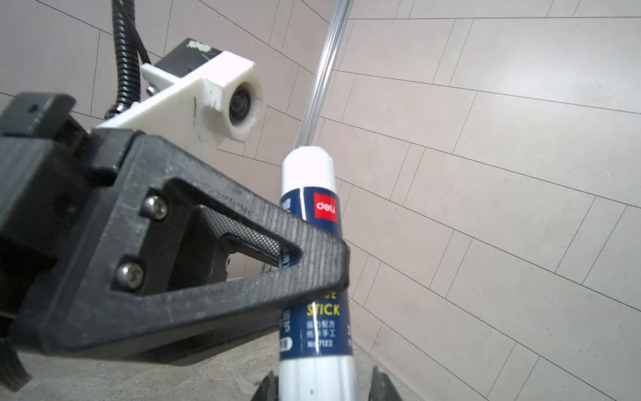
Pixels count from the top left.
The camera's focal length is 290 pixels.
How far back from the lens is the spot at pixel x=330, y=248 (cm)? around 9.5 cm
please estimate depth for the spot at pixel x=26, y=103
(in cm) around 8.9 cm
How far back from the lens is the spot at pixel x=424, y=148 (cm)? around 64.6 cm
Which is at less depth: the spot at pixel x=614, y=165 or the spot at pixel x=254, y=101? the spot at pixel x=254, y=101
How far does the spot at pixel x=435, y=352 lie from the point of view of this shot (cm)? around 58.1 cm
does the camera sit more than 100 cm from the spot at pixel x=417, y=247 no
